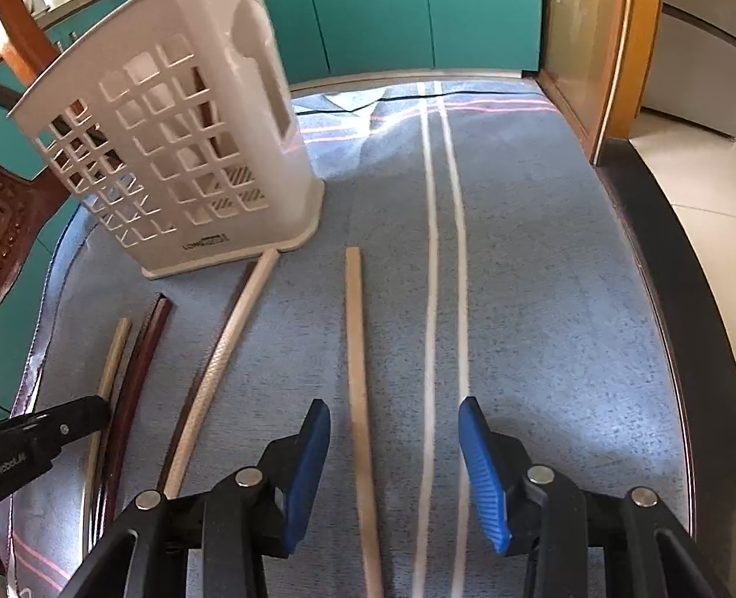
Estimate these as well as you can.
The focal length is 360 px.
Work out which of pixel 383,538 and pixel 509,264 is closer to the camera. Pixel 383,538.
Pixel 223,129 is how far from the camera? 13.5 cm.
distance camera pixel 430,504 11.0 cm.
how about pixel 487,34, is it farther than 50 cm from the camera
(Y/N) Y.
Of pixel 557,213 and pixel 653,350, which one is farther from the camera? Pixel 557,213.
